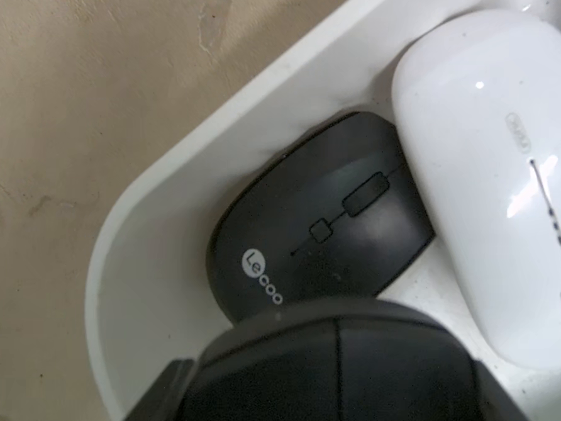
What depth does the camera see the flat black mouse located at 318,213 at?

14.2 centimeters

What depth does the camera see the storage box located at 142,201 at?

12.5 centimeters

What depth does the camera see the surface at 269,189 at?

14.8 centimeters

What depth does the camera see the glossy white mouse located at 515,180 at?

10.6 centimeters

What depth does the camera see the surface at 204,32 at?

17.6 centimeters

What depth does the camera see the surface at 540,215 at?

10.6 centimeters

